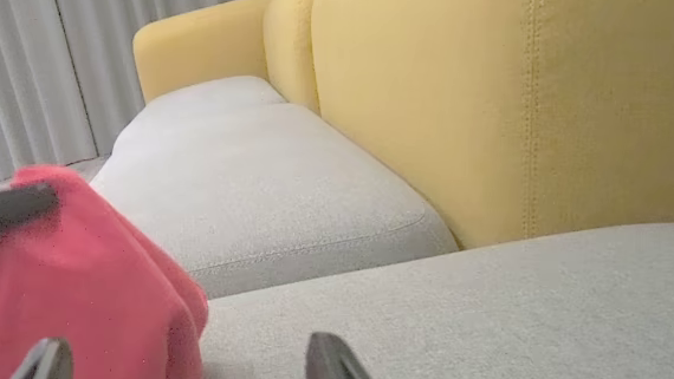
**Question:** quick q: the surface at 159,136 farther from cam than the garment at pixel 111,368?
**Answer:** yes

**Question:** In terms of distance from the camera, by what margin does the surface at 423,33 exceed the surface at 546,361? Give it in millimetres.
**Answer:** 493 mm

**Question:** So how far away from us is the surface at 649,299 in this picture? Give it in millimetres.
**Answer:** 397 mm

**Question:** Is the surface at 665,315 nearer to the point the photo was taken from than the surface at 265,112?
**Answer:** yes

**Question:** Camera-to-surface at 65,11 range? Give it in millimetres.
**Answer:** 3468 mm

